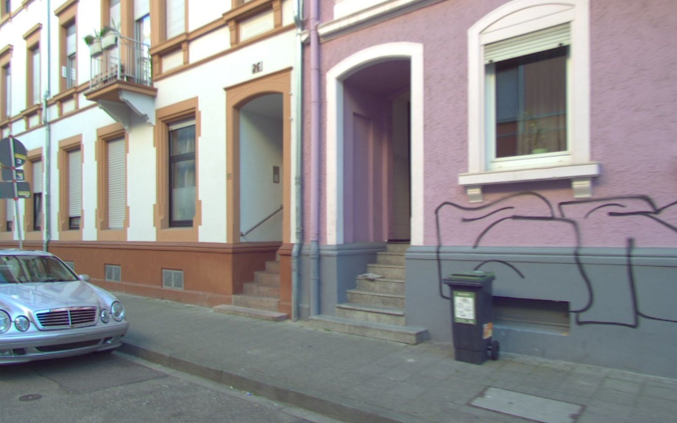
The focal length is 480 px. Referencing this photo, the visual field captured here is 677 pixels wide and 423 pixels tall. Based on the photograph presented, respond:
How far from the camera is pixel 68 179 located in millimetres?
13574

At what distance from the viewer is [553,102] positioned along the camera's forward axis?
608 cm

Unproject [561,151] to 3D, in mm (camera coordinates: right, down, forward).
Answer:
(2460, -634, 5410)

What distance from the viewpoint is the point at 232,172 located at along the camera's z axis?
8619 millimetres

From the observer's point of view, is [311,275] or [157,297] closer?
[311,275]

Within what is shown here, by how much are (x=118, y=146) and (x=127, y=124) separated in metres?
1.11

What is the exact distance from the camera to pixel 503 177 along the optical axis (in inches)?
212

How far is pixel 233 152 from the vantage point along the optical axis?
28.2ft

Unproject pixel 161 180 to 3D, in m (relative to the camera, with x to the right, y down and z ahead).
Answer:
(-3.82, -0.65, 10.17)

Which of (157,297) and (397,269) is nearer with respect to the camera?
(397,269)

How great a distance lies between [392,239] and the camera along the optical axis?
8108mm

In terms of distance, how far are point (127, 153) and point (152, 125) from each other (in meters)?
1.23

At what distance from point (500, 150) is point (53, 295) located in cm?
560

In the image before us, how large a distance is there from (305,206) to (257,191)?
6.19 ft

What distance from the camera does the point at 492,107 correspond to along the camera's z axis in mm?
5843

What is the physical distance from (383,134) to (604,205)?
3954mm

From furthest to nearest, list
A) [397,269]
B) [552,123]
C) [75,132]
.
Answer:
[75,132] → [397,269] → [552,123]

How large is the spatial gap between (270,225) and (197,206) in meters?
1.68

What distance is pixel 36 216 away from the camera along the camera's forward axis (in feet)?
50.2

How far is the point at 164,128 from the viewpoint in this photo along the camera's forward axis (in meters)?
10.3

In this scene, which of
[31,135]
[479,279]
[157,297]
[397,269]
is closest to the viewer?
[479,279]

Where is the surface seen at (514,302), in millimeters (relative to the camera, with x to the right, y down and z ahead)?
(2013, 1015, 5522)
